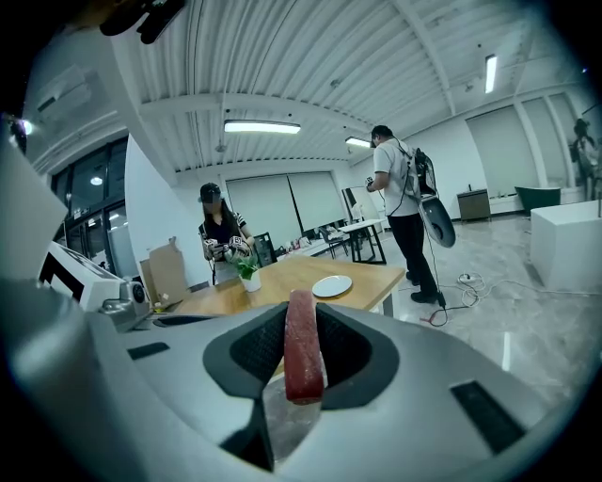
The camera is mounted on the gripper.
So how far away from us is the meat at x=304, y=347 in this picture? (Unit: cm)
The depth is 7 cm.
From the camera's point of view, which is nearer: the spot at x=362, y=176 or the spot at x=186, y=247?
The spot at x=186, y=247 is the nearer one.
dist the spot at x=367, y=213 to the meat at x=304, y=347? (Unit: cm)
Around 500 cm.
